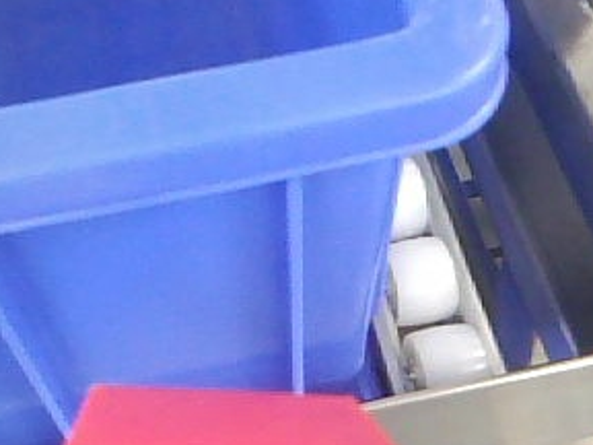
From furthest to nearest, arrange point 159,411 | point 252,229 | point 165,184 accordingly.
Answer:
point 252,229 > point 165,184 > point 159,411

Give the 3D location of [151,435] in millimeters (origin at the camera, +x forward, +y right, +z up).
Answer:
(100, -14, -21)

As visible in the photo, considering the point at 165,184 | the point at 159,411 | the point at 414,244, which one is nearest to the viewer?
the point at 159,411

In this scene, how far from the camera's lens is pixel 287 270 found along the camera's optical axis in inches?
8.94

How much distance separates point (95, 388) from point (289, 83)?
0.08m

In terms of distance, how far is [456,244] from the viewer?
0.37 meters

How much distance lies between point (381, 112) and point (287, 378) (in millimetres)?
135

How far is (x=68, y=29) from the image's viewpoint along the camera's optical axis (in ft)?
1.38

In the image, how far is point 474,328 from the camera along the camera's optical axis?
1.148 ft

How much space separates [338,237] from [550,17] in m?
0.19

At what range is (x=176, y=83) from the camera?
7.06 inches

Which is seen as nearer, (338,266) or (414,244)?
(338,266)

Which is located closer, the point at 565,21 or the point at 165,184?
the point at 165,184

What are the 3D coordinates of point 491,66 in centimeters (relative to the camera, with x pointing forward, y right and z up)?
(18.4, 3.5, 2.8)

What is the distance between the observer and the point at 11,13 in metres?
0.43

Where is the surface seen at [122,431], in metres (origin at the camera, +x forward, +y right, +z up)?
(0.101, -0.017, -0.021)

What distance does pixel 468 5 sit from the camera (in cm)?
18.9

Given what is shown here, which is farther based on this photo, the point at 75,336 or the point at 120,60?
the point at 120,60

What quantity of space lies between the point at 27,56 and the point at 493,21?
0.27 metres

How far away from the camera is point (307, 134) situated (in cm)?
17.9

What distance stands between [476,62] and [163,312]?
10.4 cm

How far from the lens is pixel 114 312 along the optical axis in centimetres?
24.1

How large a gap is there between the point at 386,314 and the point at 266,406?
0.802ft
